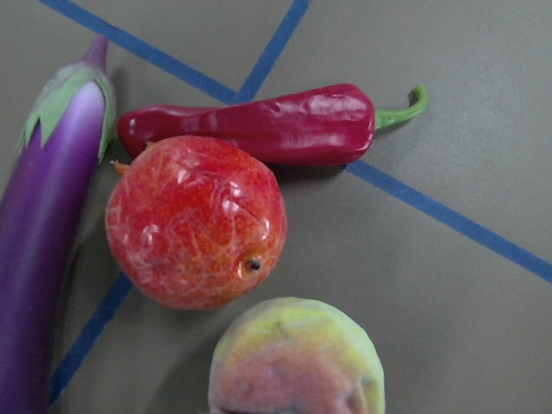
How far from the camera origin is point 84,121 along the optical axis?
0.199m

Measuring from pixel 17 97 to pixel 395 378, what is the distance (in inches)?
10.36

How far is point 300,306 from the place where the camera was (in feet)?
0.537

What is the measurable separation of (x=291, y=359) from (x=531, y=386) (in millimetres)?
155

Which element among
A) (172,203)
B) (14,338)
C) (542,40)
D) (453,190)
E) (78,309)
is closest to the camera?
(172,203)

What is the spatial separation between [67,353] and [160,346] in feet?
0.155

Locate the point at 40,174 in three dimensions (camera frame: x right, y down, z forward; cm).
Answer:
(-11.2, -1.5, 18.8)

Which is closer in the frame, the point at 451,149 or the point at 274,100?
the point at 274,100

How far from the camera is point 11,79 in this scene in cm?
23.0

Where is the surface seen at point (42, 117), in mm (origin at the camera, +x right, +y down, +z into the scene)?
(-113, -43, 193)

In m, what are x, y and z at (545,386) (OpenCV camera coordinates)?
(0.147, 0.099, 0.216)

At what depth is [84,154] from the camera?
0.200m

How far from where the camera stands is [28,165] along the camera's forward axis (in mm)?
189

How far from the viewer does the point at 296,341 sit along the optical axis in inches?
5.93

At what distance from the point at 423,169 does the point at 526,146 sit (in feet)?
0.223

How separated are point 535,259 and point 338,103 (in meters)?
0.146

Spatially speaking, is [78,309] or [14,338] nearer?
[14,338]

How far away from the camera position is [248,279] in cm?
16.2

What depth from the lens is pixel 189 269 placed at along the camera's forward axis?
15.0 centimetres

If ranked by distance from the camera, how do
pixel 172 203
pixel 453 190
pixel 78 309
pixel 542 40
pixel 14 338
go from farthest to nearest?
pixel 542 40
pixel 453 190
pixel 78 309
pixel 14 338
pixel 172 203

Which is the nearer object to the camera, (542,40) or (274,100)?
(274,100)

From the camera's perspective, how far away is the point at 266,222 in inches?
6.28

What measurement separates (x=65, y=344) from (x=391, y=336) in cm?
17.1
